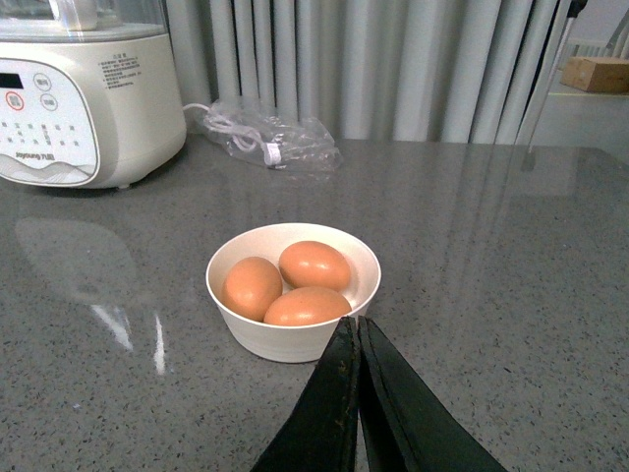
the spot at (505, 446) range from camera ... 21.1 cm
distance camera to the spot at (275, 271) ... 28.2 cm
nearer of the spot at (359, 102) and the spot at (377, 362) ... the spot at (377, 362)
closer: the spot at (400, 29) or the spot at (53, 413) ... the spot at (53, 413)
viewer distance to the spot at (208, 203) ... 46.0 cm
direct distance the spot at (275, 271)–the spot at (400, 29) ... 50.3 cm
